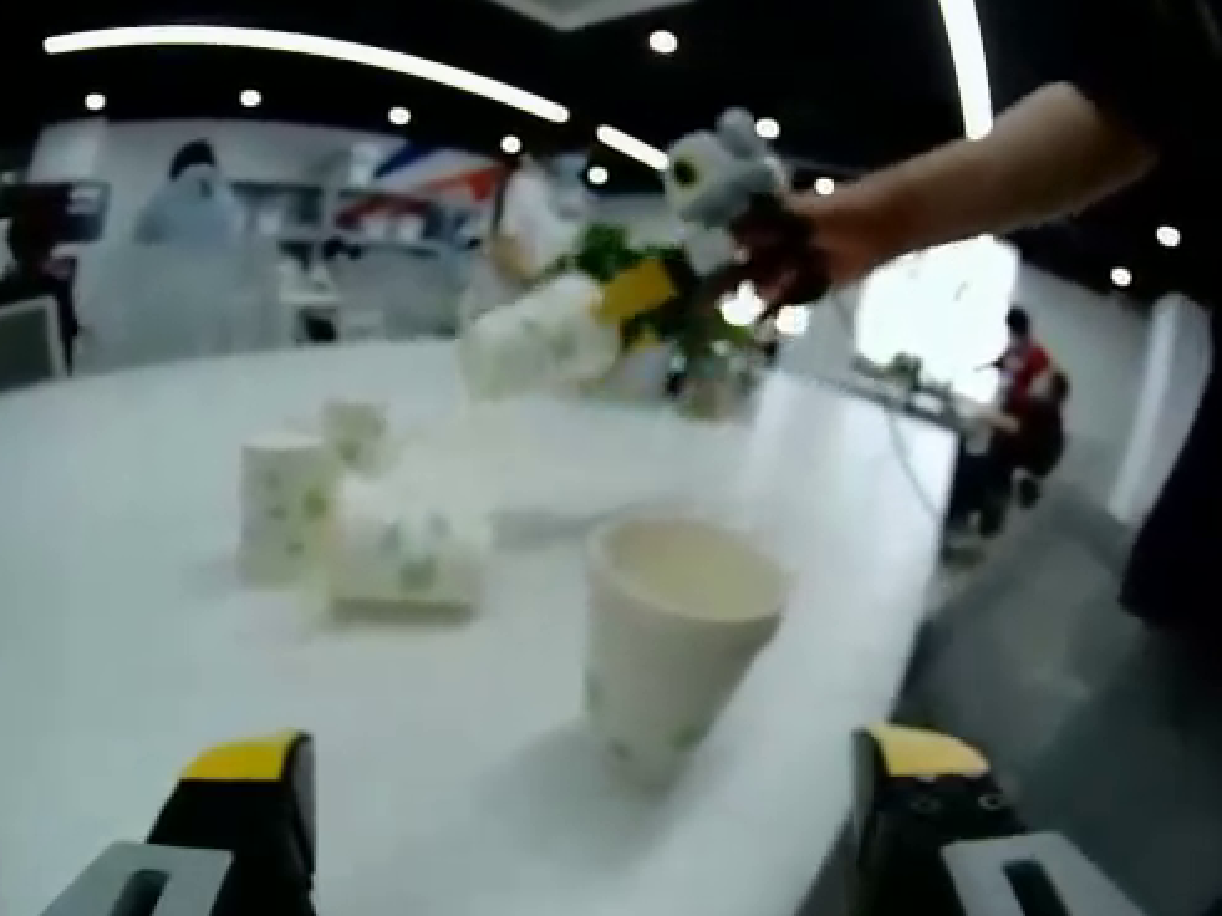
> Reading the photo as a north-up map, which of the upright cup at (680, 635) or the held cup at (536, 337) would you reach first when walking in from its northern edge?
the held cup
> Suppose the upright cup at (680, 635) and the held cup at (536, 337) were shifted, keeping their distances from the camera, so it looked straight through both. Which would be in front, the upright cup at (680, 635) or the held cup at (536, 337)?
the upright cup
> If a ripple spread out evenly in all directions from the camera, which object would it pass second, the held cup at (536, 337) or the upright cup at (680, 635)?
the held cup
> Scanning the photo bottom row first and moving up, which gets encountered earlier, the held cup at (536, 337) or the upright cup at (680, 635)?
the upright cup
